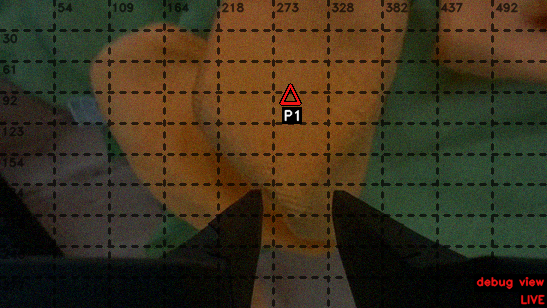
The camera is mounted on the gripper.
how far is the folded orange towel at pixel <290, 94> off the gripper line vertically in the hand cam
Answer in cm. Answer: Up: 4.0 centimeters
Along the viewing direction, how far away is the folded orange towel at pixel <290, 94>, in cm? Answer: About 11.6 centimeters
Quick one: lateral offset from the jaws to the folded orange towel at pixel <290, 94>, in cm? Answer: Left: 0.4 centimeters
